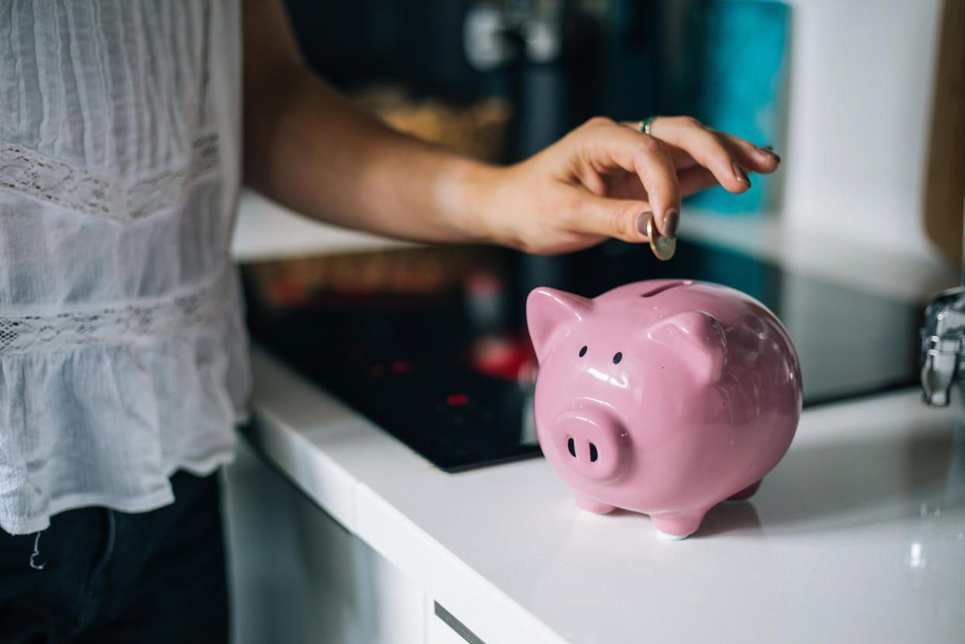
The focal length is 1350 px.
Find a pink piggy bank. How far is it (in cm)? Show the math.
Pixel: (663, 396)
Edge pixels: (539, 369), (796, 425)
Span in pixels = sqrt((796 - 539)**2 + (425 - 369)**2) = 263 px
Real span ~ 14.0 cm
Distance from the camera = focal length * real span / span in pixels = 1350 * 14.0 / 263 = 71.9 cm
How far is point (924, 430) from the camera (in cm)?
89.0
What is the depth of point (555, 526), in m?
0.756
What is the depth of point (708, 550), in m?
0.733
